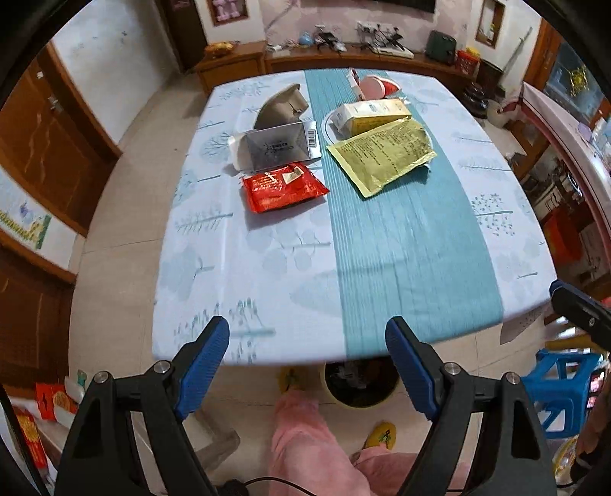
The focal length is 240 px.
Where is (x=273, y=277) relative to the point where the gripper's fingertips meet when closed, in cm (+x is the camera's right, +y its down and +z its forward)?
(-3.8, -1.2, 14.7)

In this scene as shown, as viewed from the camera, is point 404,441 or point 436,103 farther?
point 404,441

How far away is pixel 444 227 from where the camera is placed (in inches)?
11.32

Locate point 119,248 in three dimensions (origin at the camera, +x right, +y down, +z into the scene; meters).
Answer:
(-1.120, -0.061, 1.093)

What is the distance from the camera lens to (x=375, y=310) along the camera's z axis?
0.254m

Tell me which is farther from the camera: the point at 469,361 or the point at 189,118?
the point at 189,118

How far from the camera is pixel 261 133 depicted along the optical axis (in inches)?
11.82

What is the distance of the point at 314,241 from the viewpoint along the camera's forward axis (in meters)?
0.291

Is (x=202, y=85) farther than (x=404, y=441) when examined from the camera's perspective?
Yes

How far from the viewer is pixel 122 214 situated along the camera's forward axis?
119.4 cm

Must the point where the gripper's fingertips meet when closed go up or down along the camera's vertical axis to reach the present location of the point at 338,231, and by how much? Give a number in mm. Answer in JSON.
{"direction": "up", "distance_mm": 69}

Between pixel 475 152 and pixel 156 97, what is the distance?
3.057 meters

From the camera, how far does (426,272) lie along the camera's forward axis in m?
0.266

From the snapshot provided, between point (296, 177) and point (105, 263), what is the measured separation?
4.733ft

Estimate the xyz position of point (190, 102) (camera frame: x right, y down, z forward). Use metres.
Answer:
(-1.086, -1.484, 1.677)

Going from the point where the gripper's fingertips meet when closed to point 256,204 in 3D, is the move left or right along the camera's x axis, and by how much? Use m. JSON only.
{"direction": "left", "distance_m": 0.063}

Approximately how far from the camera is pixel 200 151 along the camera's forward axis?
0.380 m

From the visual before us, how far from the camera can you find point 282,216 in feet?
1.012

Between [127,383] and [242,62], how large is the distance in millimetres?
1713

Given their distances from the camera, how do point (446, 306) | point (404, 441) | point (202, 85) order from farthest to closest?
point (202, 85) → point (404, 441) → point (446, 306)

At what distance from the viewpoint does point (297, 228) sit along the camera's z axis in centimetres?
30.0

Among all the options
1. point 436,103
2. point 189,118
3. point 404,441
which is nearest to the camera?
point 436,103

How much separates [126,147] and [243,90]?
1.954 metres

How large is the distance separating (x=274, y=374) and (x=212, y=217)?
71.2cm

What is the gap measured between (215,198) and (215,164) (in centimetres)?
8.1

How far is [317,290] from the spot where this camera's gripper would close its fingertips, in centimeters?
13.8

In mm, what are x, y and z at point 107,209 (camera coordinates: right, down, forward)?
(-1446, -357, 1241)
